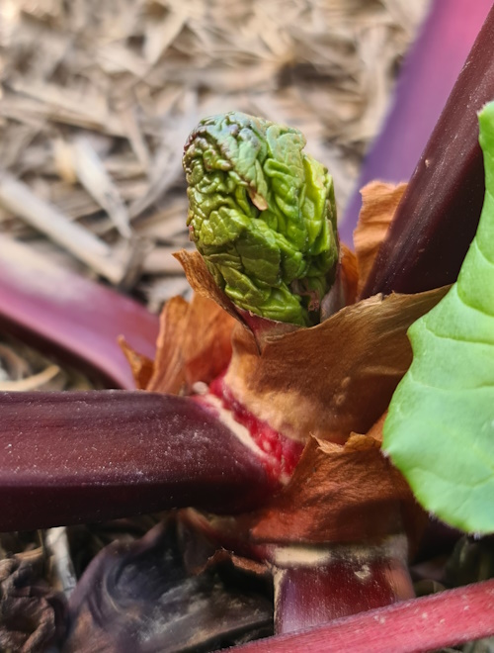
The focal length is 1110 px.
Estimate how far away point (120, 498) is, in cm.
22.0
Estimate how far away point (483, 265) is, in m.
0.189
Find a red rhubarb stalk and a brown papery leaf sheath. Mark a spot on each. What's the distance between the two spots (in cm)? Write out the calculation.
Red rhubarb stalk: pixel (337, 581), depth ≈ 23.1 cm
Brown papery leaf sheath: pixel (329, 368), depth ≈ 23.1 cm
Gap across the image ≈ 4.4 cm
Depth gap = 23.1 - 23.1 = 0.0 cm
Distance = sqrt(gap across the image^2 + depth gap^2) = sqrt(4.4^2 + 0.0^2) = 4.4 cm
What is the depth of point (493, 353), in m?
0.188
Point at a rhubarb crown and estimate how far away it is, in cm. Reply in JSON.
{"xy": [261, 215], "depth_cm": 21.4}
